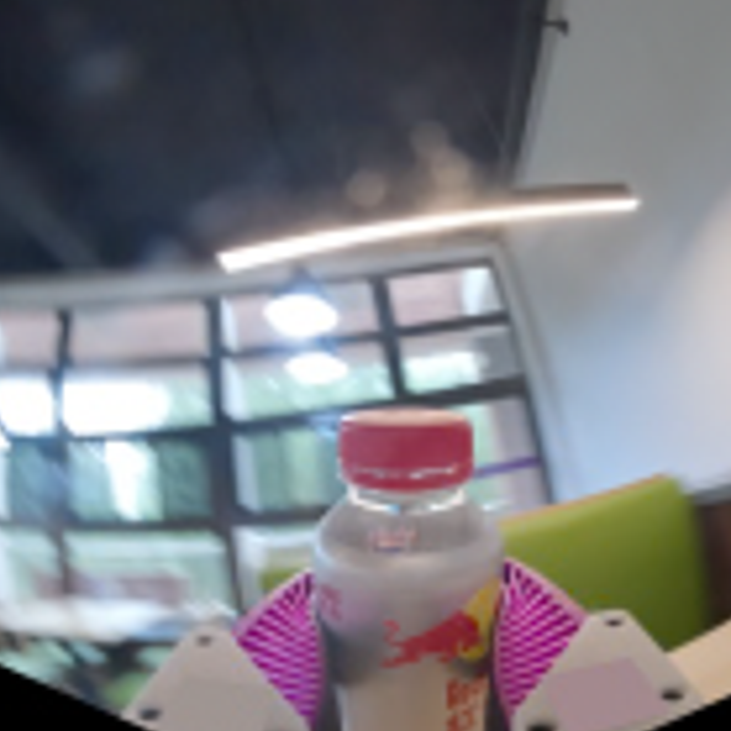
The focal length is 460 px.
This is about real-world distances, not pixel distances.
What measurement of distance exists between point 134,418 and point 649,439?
3329 mm

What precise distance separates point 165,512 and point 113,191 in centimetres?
223.7

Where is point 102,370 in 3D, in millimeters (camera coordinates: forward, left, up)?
(3261, 2124, -30)

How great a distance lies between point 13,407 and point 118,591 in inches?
70.17

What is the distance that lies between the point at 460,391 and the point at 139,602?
9.358 feet

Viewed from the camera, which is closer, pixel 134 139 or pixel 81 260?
pixel 134 139

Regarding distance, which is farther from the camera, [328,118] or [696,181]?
[328,118]

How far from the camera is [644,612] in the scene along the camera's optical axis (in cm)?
104.3

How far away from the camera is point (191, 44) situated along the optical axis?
5.990 ft

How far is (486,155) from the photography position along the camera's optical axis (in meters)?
2.79

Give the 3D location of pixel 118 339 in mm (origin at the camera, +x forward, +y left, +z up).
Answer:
(3361, 2025, 223)

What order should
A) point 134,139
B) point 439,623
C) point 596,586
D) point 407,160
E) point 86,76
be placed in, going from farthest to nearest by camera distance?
1. point 407,160
2. point 134,139
3. point 86,76
4. point 596,586
5. point 439,623

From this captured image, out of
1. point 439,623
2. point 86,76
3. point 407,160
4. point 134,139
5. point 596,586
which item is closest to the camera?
point 439,623

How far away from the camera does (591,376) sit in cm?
227.5

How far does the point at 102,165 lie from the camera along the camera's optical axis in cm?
237.4

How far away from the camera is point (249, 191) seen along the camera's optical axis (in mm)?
2859

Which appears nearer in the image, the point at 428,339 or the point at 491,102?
the point at 491,102

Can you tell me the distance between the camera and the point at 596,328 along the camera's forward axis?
2142 mm

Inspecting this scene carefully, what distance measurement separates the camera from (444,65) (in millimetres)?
2169

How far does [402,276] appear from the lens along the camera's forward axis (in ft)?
12.00

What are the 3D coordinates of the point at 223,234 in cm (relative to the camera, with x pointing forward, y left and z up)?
(314.2, 104.3, 95.3)

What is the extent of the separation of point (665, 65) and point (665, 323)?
103.6 centimetres

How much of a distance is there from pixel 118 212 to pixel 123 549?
237.4 cm
